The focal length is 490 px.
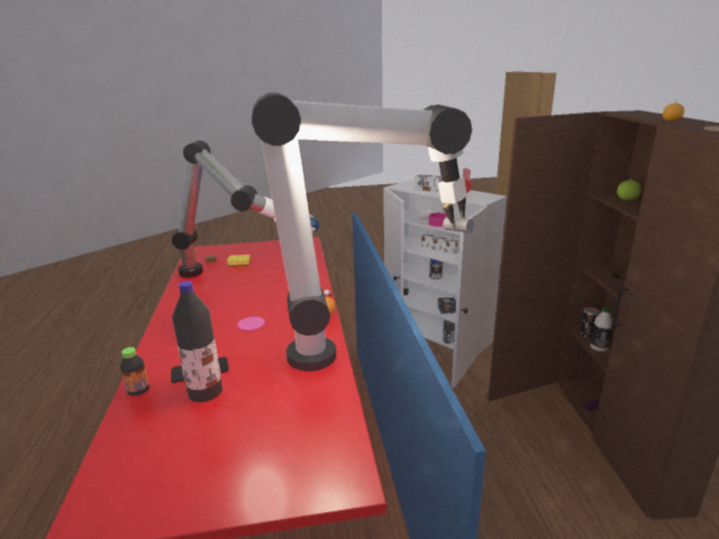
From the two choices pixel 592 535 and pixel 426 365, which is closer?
pixel 426 365

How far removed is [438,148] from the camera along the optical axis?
3.854 feet

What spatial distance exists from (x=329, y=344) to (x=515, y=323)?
1.06 meters

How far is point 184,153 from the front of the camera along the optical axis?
1747 millimetres

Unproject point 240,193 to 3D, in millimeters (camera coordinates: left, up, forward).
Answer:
(395, 253, 1616)

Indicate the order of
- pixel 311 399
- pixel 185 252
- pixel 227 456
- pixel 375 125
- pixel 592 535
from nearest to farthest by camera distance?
pixel 227 456 < pixel 375 125 < pixel 311 399 < pixel 592 535 < pixel 185 252

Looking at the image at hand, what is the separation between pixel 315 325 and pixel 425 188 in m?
1.43

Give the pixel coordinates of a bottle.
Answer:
[134,373]

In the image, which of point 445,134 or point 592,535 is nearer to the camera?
point 445,134

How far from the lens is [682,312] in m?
1.44

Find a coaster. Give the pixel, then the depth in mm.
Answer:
(251,323), 1581 mm

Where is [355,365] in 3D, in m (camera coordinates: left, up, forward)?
(0.021, -0.504, 2.547)

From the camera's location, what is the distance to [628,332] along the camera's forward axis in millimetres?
1722

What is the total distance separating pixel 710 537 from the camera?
1.59m

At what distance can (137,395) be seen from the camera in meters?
1.26

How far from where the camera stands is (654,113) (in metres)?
1.75

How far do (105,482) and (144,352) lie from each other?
50.5 cm

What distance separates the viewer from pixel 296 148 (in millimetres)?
1141

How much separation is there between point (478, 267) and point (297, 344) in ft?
3.98
